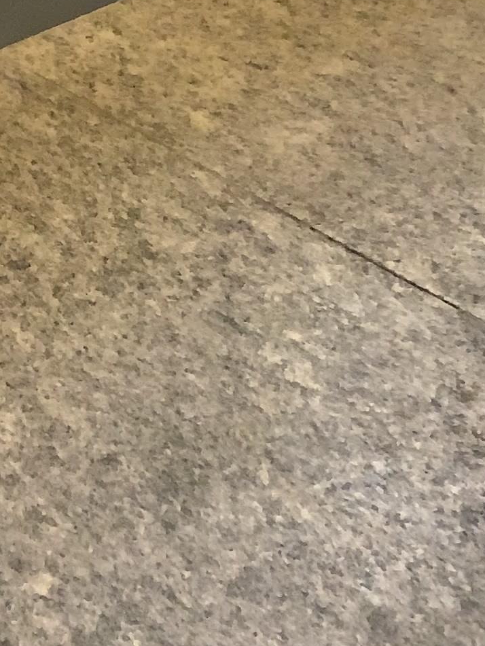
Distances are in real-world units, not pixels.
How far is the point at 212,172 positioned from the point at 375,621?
1.47 meters

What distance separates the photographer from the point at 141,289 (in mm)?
2635

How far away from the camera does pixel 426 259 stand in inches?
108

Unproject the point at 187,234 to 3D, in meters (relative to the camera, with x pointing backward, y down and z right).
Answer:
(-2.81, -0.23, -0.14)

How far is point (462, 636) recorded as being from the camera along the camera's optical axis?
1.94m

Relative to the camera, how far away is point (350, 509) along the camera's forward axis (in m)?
2.15

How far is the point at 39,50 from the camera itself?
355cm

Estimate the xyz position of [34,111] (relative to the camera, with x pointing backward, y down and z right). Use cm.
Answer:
(-326, -65, -64)

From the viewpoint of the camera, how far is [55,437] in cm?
226

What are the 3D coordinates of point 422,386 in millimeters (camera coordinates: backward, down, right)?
(-2404, 138, 388)

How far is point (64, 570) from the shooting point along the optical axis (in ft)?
6.60

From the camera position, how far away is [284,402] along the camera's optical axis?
2.36m

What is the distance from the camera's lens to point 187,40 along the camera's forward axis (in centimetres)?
363
